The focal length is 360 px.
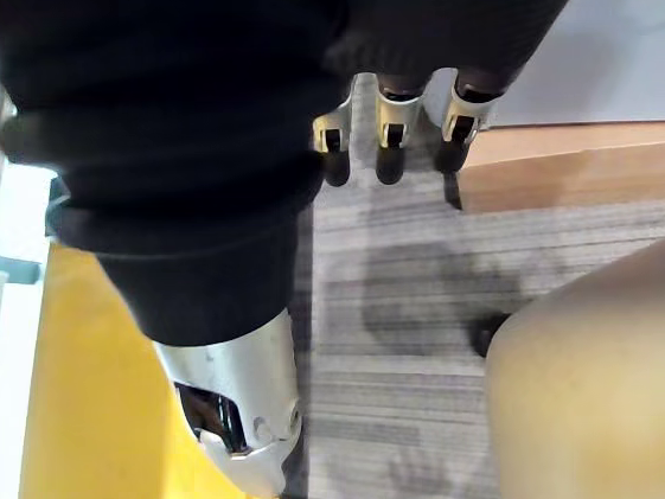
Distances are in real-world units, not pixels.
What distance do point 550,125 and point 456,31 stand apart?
0.318 meters

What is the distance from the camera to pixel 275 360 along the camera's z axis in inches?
3.09

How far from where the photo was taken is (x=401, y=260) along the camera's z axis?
0.638 meters

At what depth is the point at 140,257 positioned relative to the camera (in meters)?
0.057

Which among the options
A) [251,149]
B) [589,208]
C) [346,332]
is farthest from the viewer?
[346,332]

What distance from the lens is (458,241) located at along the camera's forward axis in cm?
59.8

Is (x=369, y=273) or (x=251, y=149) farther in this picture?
(x=369, y=273)

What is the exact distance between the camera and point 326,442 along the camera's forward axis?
61.2cm

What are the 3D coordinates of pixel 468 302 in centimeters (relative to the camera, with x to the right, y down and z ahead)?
(22.3, 8.7, 58.3)

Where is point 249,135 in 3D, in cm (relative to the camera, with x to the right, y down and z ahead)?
(-1.2, -1.6, 5.1)

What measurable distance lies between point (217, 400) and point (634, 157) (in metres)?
0.410

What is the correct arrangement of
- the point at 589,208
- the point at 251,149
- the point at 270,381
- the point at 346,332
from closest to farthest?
the point at 251,149 < the point at 270,381 < the point at 589,208 < the point at 346,332

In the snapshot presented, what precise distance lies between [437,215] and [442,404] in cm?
31.1

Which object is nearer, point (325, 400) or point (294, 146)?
point (294, 146)

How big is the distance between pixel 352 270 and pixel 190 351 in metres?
0.602

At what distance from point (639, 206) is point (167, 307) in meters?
0.651

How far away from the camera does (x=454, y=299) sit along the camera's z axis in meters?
0.593

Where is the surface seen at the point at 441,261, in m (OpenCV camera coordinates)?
(0.184, 0.020, 0.603)

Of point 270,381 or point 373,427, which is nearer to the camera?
point 270,381

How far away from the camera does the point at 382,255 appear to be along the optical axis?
0.653 m

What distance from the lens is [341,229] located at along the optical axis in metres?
0.692

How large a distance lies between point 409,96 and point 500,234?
47.6 centimetres

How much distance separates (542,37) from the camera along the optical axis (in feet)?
0.247
